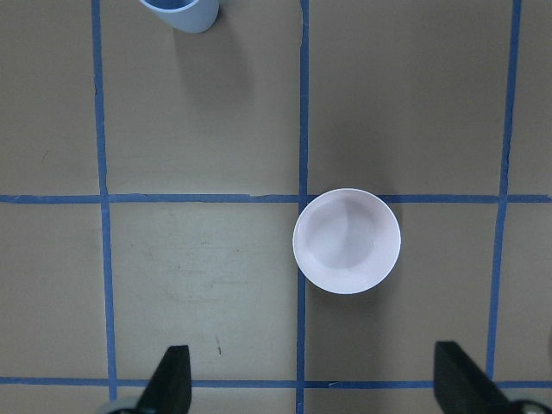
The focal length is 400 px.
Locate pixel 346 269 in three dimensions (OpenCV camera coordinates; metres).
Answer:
(0.082, 0.078, 0.490)

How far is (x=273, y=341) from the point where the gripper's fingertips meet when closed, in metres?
0.365

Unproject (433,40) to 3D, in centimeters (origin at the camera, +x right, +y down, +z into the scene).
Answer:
(17.8, -19.2, 46.3)

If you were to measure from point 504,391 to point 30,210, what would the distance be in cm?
64.1

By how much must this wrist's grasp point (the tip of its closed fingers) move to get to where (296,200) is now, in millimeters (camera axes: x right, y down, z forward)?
(8, -65, 326)

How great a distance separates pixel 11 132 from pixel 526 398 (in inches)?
28.64

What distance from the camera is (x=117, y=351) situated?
51.0cm

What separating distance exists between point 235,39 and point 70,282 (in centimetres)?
36.1

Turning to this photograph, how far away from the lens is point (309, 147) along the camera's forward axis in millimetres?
479

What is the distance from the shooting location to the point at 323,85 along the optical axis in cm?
47.0

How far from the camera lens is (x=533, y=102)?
47.0 cm

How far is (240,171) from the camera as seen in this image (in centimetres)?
48.3

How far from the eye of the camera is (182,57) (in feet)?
1.536

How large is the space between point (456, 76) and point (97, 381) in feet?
1.922

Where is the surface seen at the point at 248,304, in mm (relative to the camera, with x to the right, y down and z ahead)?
(-39, 123, 501)

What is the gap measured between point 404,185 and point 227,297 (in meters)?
0.258

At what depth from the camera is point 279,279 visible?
1.632 feet

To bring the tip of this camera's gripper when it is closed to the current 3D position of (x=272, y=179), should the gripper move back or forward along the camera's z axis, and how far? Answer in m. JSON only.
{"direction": "forward", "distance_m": 0.323}

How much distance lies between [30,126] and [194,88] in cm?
20.4

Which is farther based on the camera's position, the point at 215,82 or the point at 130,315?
the point at 130,315

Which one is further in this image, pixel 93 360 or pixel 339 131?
pixel 93 360

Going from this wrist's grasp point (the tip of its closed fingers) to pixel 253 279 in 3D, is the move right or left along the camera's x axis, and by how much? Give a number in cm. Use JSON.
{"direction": "left", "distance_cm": 4.5}

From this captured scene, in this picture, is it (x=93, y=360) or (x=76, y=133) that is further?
(x=93, y=360)

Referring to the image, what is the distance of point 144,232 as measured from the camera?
1.615ft

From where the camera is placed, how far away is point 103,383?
0.516 m
